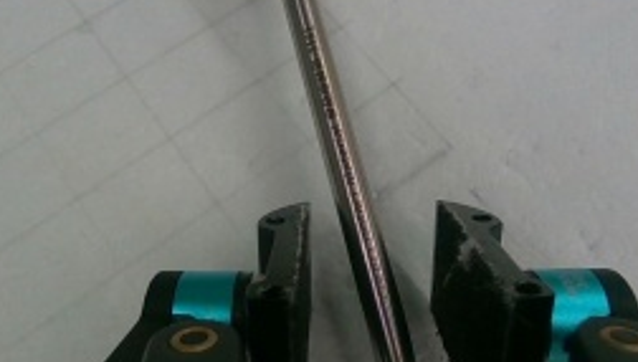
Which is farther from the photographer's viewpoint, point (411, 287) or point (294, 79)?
point (294, 79)

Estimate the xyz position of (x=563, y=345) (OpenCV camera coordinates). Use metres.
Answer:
(0.033, 0.022, 0.072)

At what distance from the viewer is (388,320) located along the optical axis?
88 mm

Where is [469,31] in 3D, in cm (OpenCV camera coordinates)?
(3.5, -3.4, 13.1)

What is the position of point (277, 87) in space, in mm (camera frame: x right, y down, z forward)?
(-9, -21, 127)

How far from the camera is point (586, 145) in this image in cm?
11.9

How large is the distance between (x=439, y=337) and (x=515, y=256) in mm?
28

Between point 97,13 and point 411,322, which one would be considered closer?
point 411,322

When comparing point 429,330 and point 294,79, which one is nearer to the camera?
point 429,330

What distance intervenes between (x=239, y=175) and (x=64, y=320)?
0.046 meters

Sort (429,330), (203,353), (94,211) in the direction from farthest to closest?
(94,211) → (429,330) → (203,353)

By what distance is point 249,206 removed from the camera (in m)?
0.116

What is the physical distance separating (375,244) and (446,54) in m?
0.057

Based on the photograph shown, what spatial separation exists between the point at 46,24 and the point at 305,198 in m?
0.077

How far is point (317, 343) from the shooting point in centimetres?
10.4

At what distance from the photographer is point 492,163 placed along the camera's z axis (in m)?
0.118

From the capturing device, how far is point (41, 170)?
0.120 m

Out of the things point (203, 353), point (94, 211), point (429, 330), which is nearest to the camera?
point (203, 353)

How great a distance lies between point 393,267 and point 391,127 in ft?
0.109

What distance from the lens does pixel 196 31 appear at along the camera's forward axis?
133 millimetres

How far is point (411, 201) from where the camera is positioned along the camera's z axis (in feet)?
0.378

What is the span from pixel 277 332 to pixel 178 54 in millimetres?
84

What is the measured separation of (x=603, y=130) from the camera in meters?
0.121
